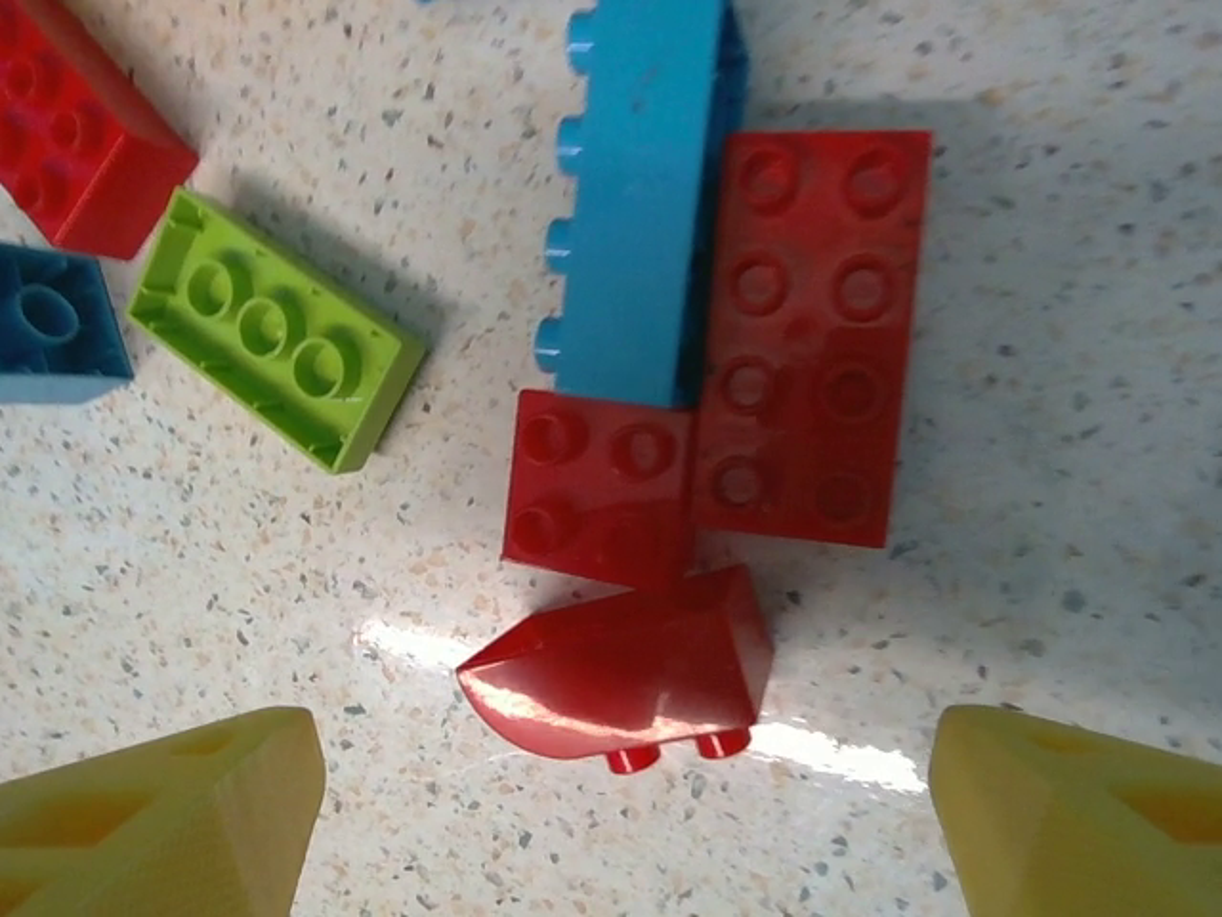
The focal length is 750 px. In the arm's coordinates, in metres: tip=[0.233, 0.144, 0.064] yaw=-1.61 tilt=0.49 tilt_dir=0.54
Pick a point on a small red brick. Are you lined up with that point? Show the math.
Small red brick: at (602, 488)
Spot straight below the gripper: (667, 681)
Error right in the image ~ -0.013 m
Error up in the image ~ 0.029 m
Image right, in the arm's axes = (cos(yaw), sin(yaw)) = (cos(-1.61), sin(-1.61)) = (-0.039, -0.999)
Image up, in the arm's axes = (-sin(yaw), cos(yaw)) = (0.999, -0.039)
Move = error right * image right + error up * image up = -0.013 * (-0.039, -0.999) + 0.029 * (0.999, -0.039) = (0.029, 0.012) m
Goal = tip + move = (0.233, 0.144) + (0.029, 0.012) = (0.262, 0.156) m
Distance to move = sqrt(0.029**2 + 0.012**2) = 0.031 m
Lined up (within 0.02 m)? 0.031 >= 0.02, so no
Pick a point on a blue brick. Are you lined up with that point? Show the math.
Blue brick: at (640, 191)
Spot straight below the gripper: (667, 681)
Error right in the image ~ -0.003 m
Error up in the image ~ 0.074 m
Image right, in the arm's axes = (cos(yaw), sin(yaw)) = (cos(-1.61), sin(-1.61)) = (-0.039, -0.999)
Image up, in the arm's axes = (-sin(yaw), cos(yaw)) = (0.999, -0.039)
Move = error right * image right + error up * image up = -0.003 * (-0.039, -0.999) + 0.074 * (0.999, -0.039) = (0.074, 0.000) m
Goal = tip + move = (0.233, 0.144) + (0.074, 0.000) = (0.307, 0.144) m
Distance to move = sqrt(0.074**2 + 0.000**2) = 0.074 m
Lined up (within 0.02 m)? 0.074 >= 0.02, so no
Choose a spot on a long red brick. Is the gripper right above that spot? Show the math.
Long red brick: at (812, 335)
Spot straight below the gripper: (667, 681)
Error right in the image ~ 0.021 m
Error up in the image ~ 0.053 m
Image right, in the arm's axes = (cos(yaw), sin(yaw)) = (cos(-1.61), sin(-1.61)) = (-0.039, -0.999)
Image up, in the arm's axes = (-sin(yaw), cos(yaw)) = (0.999, -0.039)
Move = error right * image right + error up * image up = 0.021 * (-0.039, -0.999) + 0.053 * (0.999, -0.039) = (0.052, -0.023) m
Goal = tip + move = (0.233, 0.144) + (0.052, -0.023) = (0.285, 0.121) m
Distance to move = sqrt(0.052**2 + (-0.023)**2) = 0.057 m
Lined up (within 0.02 m)? 0.057 >= 0.02, so no
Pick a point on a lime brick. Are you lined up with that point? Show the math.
Lime brick: at (277, 354)
Spot straight below the gripper: (667, 681)
Error right in the image ~ -0.085 m
Error up in the image ~ 0.055 m
Image right, in the arm's axes = (cos(yaw), sin(yaw)) = (cos(-1.61), sin(-1.61)) = (-0.039, -0.999)
Image up, in the arm's axes = (-sin(yaw), cos(yaw)) = (0.999, -0.039)
Move = error right * image right + error up * image up = -0.085 * (-0.039, -0.999) + 0.055 * (0.999, -0.039) = (0.058, 0.083) m
Goal = tip + move = (0.233, 0.144) + (0.058, 0.083) = (0.291, 0.227) m
Distance to move = sqrt(0.058**2 + 0.083**2) = 0.101 m
Lined up (within 0.02 m)? 0.101 >= 0.02, so no
